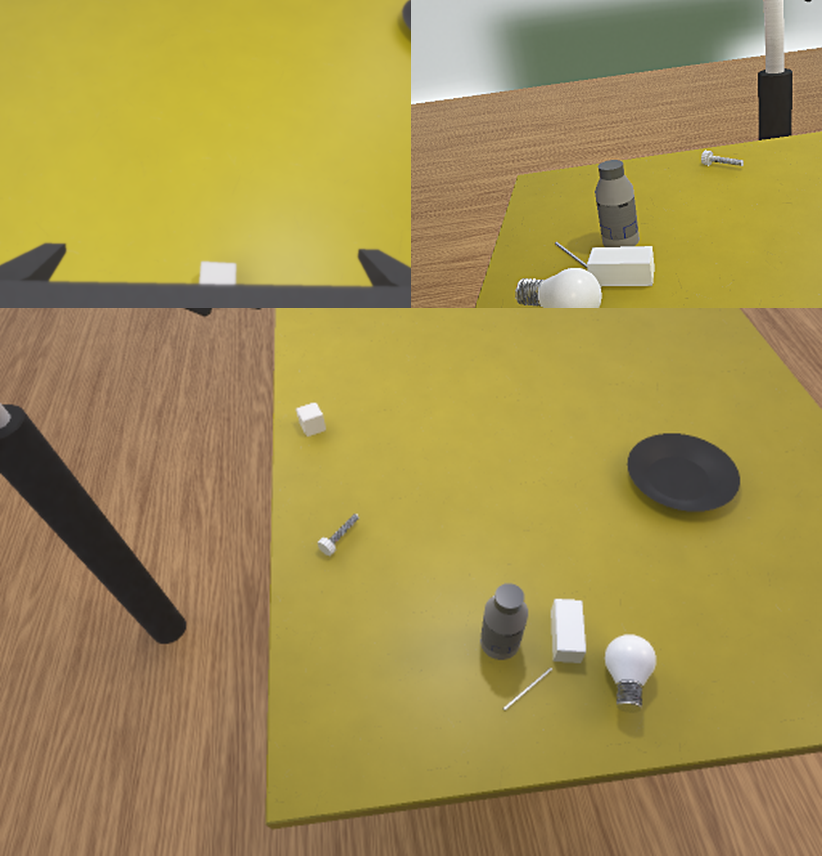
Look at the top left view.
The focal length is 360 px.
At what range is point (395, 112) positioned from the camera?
1.559 ft

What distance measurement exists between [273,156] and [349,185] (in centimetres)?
9.5

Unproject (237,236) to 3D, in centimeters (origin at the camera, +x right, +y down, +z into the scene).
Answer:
(3.5, 8.8, 38.3)

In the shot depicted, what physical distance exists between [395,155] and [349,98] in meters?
0.10

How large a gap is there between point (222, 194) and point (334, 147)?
15.6cm

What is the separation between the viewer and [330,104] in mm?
484

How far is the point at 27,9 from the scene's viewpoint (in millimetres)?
597

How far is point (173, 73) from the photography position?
518 mm

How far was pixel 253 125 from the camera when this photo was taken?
0.47m

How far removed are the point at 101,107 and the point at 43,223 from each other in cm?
16.6

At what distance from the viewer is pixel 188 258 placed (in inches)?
14.63

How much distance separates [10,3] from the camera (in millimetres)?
607

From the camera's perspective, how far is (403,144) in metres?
0.45

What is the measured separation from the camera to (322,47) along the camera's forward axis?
547 mm

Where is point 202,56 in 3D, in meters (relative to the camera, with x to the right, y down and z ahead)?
(-0.003, -0.144, 0.536)

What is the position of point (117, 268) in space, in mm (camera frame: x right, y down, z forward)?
(-88, 115, 368)
